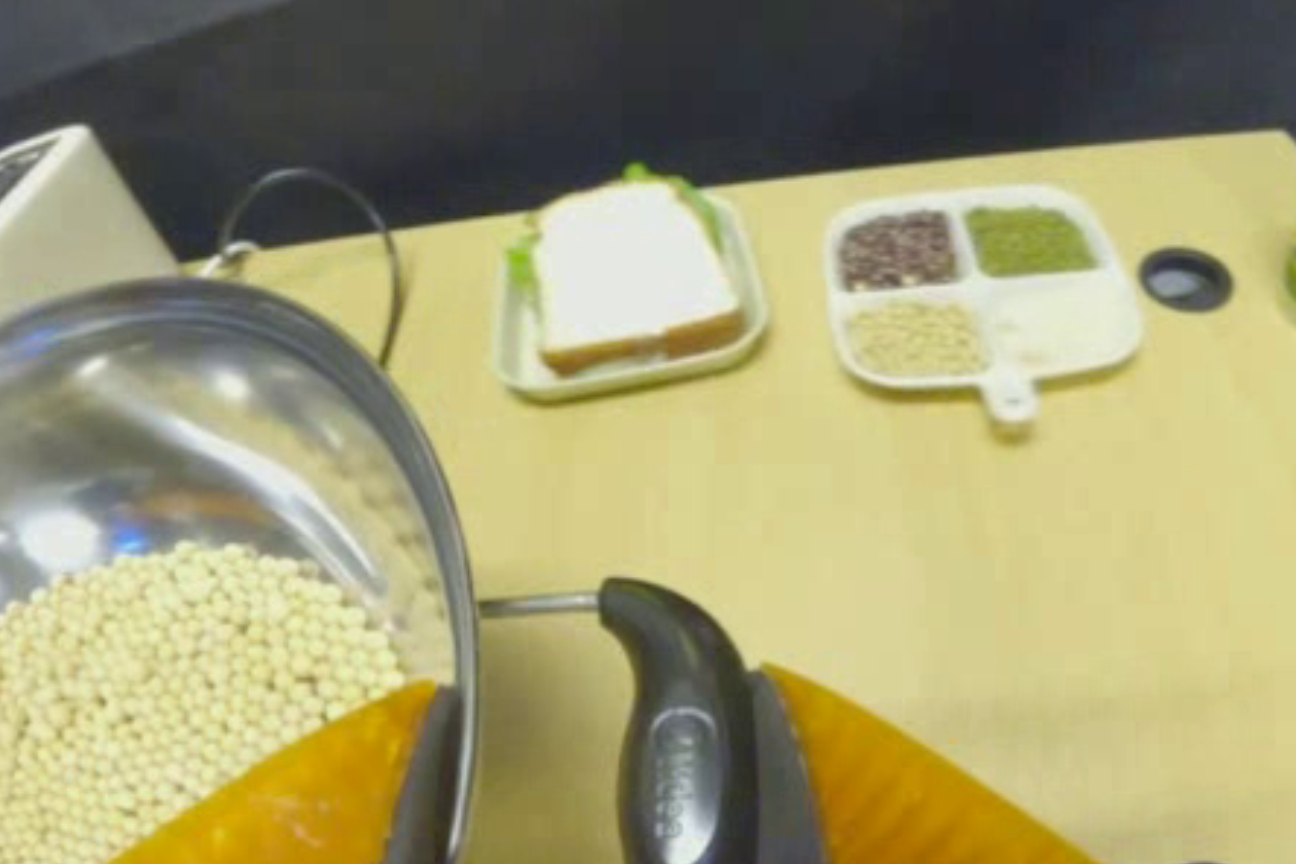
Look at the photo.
check: width of the sandwich < 6.9 centimetres? Reply YES or NO. NO
Report the depth value at the sandwich. 53.2 centimetres
